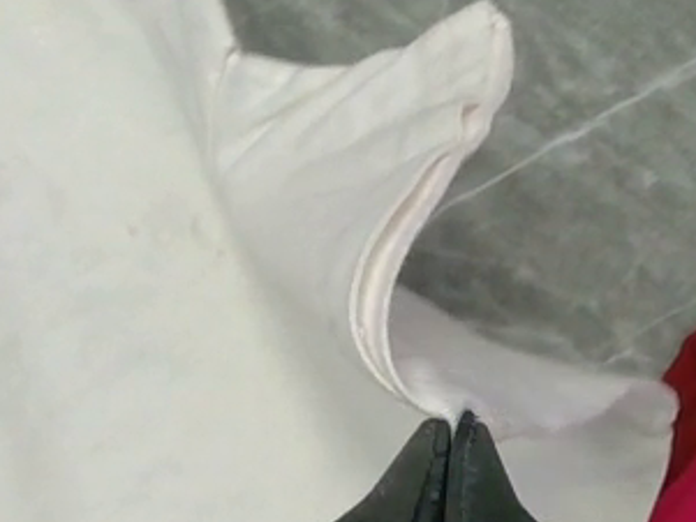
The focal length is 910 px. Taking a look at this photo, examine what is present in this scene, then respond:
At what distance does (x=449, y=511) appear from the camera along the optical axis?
10.1 cm

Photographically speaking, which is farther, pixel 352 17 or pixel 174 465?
pixel 352 17

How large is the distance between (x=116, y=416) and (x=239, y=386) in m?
0.05

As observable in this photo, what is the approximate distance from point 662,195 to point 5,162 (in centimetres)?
27.7

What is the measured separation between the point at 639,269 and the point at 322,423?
161 mm

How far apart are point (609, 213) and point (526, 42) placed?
0.284 feet

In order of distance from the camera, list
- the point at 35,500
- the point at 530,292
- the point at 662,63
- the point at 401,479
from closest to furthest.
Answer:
the point at 401,479, the point at 35,500, the point at 530,292, the point at 662,63

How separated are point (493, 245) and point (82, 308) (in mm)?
168

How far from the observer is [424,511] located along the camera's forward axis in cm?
10.1

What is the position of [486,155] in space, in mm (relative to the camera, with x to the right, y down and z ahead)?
(62, -46, 403)

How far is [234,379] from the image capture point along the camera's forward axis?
36.4 cm

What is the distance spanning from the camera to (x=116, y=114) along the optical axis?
379mm

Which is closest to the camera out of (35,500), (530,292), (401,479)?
(401,479)

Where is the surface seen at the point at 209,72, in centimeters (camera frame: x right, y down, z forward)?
(-5.1, -7.1, 36.5)

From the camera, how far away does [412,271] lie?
38.7 cm

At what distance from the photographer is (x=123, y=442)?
0.35 meters

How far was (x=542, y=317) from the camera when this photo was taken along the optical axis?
0.39 meters

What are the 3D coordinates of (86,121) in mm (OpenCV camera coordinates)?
(-99, -53, 375)

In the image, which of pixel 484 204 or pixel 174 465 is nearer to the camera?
pixel 174 465

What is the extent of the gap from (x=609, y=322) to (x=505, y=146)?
0.300ft

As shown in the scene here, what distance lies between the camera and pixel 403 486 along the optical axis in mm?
111

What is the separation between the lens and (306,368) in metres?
0.36
